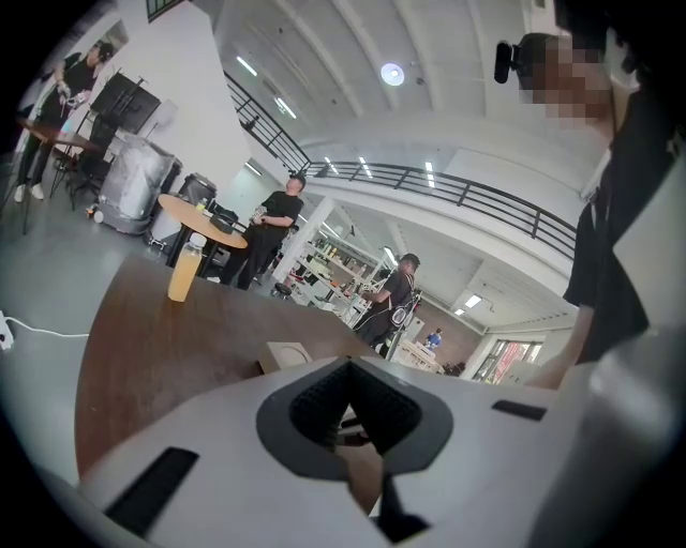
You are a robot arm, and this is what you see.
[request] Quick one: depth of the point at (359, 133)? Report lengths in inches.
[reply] 170.3 inches
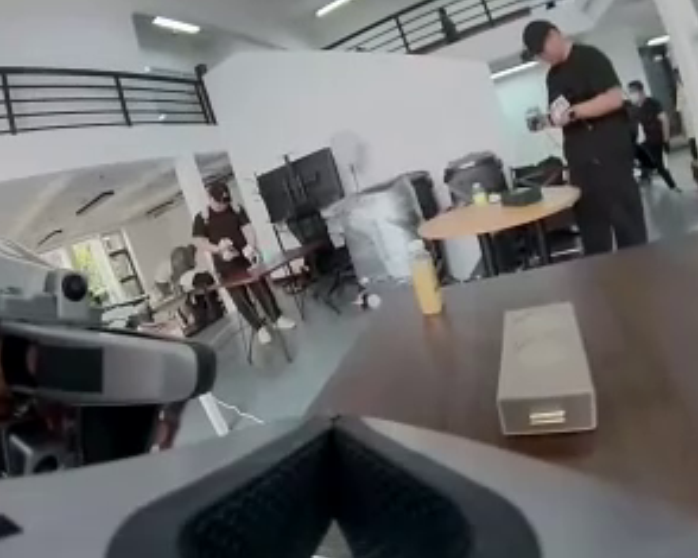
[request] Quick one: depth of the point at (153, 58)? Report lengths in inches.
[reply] 181.1 inches
